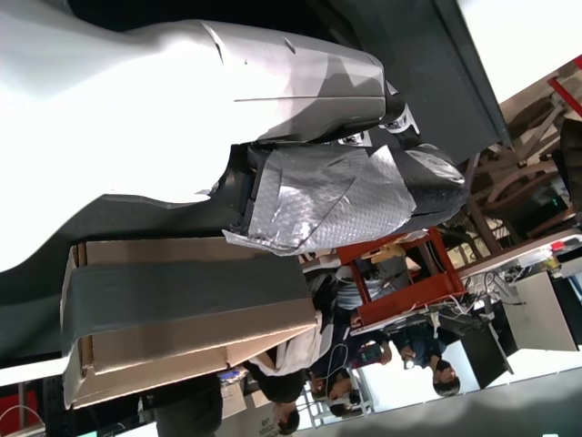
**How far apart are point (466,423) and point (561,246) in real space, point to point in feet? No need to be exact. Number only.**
10

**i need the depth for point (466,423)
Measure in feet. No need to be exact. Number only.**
12

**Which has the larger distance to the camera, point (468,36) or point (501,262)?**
point (501,262)

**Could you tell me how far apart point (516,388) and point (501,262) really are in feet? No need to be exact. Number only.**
10

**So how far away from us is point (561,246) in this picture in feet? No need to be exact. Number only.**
5

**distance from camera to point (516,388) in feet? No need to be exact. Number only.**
12

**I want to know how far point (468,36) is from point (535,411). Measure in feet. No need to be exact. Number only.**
15

